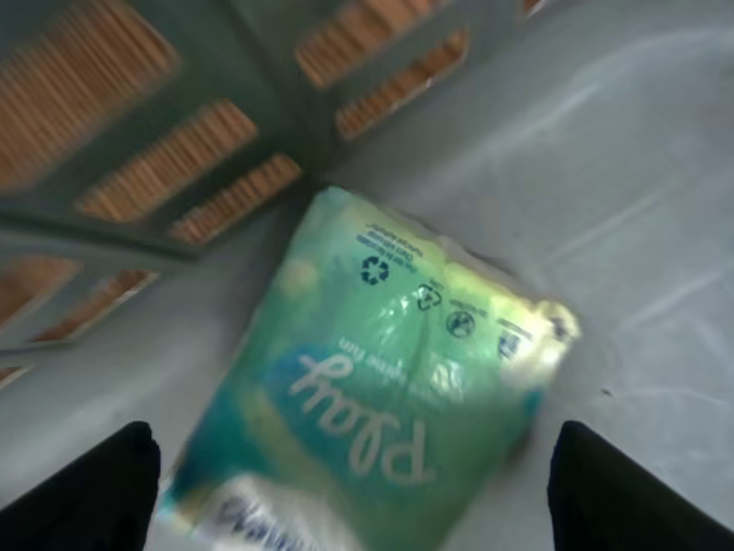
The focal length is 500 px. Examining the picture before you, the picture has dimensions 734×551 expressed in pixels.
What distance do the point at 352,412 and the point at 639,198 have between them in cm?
7.2

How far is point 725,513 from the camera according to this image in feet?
0.348

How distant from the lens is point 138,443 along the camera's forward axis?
80 mm

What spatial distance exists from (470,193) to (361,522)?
0.219 ft

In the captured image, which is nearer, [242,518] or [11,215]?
[11,215]

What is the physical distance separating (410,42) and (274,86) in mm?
26

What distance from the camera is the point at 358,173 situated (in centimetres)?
10.5

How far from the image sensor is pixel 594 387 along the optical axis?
0.107 m

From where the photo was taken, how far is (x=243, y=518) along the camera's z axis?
0.266 feet

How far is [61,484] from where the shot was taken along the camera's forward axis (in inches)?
2.62

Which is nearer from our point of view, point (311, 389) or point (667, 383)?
point (311, 389)

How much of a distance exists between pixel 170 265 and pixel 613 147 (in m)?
0.093

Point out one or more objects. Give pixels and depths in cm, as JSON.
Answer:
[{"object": "green packet", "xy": [392, 368], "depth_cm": 8.1}, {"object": "basket", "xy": [283, 95], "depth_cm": 7.3}]

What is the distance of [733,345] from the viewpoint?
0.342ft

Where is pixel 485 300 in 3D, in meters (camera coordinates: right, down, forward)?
(0.019, 0.004, 0.082)

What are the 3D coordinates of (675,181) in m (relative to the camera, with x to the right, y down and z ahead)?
(0.061, -0.019, 0.103)

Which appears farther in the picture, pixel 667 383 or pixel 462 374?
pixel 667 383

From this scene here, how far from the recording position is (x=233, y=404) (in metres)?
0.082
